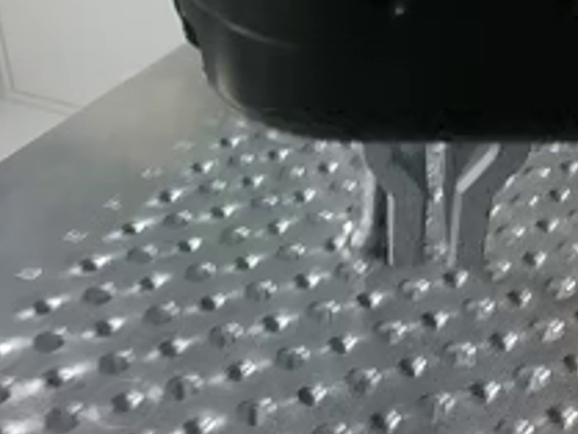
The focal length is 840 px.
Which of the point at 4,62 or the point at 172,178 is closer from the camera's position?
the point at 172,178

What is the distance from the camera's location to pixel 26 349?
227 mm

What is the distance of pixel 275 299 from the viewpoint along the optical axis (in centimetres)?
24.2

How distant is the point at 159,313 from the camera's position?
0.784 ft

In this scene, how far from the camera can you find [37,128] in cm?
171.0

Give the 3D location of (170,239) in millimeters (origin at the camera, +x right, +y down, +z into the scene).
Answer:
(-37, 7, 265)

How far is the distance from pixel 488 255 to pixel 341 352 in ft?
0.202

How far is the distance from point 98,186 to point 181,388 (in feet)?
0.320

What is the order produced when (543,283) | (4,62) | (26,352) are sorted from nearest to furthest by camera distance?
(26,352) → (543,283) → (4,62)

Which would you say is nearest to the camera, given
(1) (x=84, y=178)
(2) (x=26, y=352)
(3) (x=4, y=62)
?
(2) (x=26, y=352)

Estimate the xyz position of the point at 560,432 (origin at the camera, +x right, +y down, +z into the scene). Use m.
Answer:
(0.066, 0.053, 0.203)

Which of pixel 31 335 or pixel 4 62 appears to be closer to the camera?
pixel 31 335

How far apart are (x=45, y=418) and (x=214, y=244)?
0.076 m

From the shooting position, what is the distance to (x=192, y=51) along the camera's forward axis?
37.8 cm

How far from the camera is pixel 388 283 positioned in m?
0.248

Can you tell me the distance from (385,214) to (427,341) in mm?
46

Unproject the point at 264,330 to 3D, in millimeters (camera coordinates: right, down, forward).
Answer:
(-7, 31, 232)

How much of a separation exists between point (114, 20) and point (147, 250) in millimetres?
1391

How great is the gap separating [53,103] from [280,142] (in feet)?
5.005

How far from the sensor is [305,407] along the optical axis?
0.210 meters

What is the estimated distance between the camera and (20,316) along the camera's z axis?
0.783 feet

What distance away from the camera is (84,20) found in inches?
63.13

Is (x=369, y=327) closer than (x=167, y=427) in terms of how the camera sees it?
No
